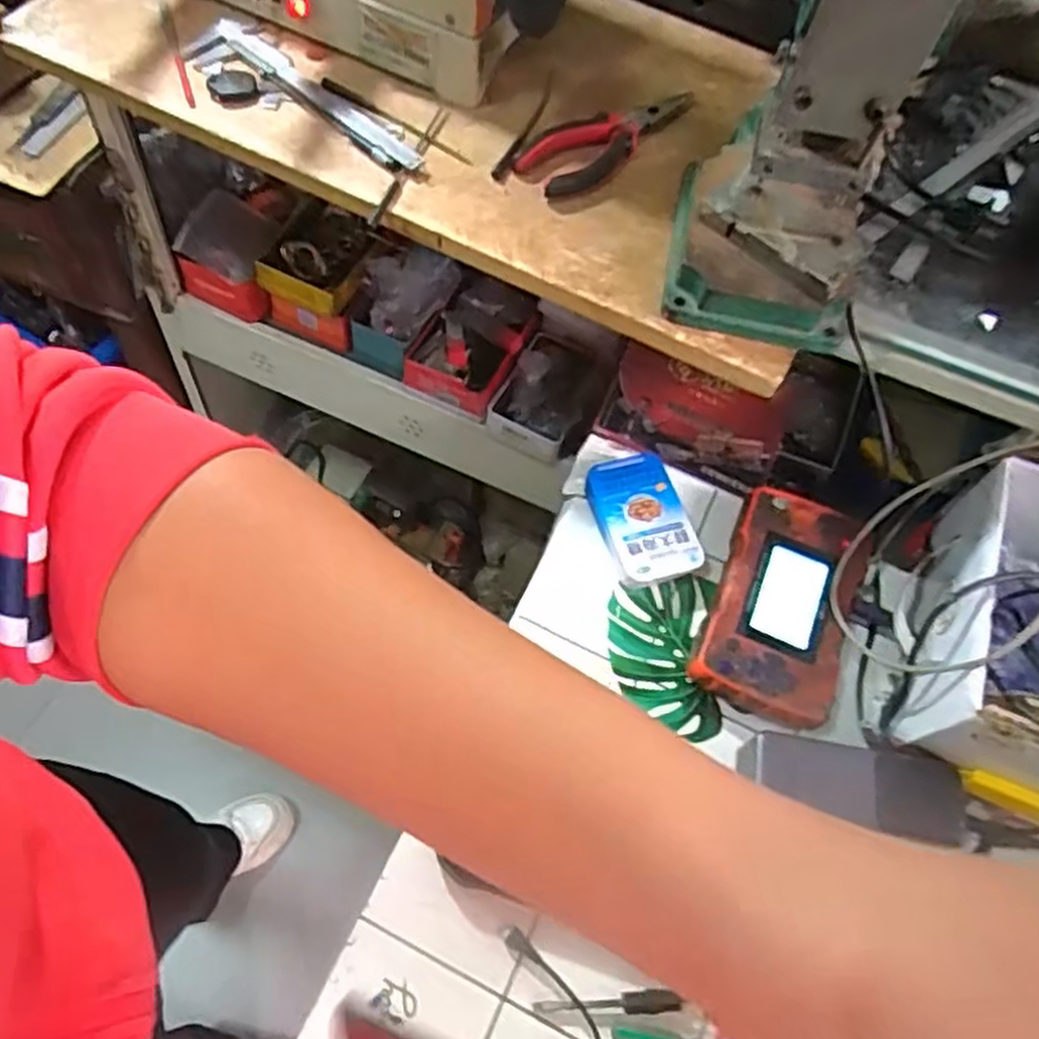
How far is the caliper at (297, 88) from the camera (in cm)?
60.6
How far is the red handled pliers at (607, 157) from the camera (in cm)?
60.2
